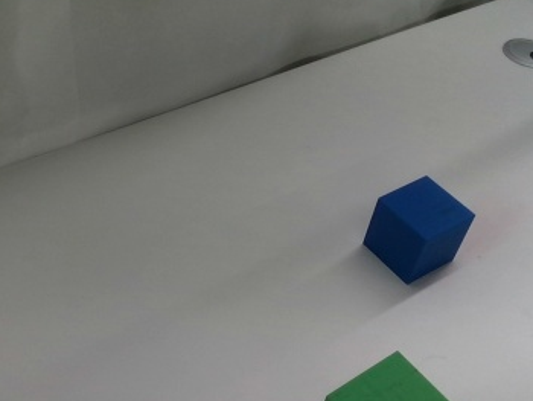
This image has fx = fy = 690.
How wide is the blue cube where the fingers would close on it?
0.07 m.
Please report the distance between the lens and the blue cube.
0.45 m.
